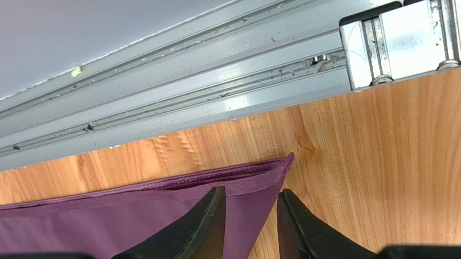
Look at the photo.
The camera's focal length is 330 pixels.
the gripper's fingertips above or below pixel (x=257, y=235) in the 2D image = Above.
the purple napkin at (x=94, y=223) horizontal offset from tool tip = Left 12.5 cm.
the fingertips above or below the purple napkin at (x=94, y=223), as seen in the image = Above.
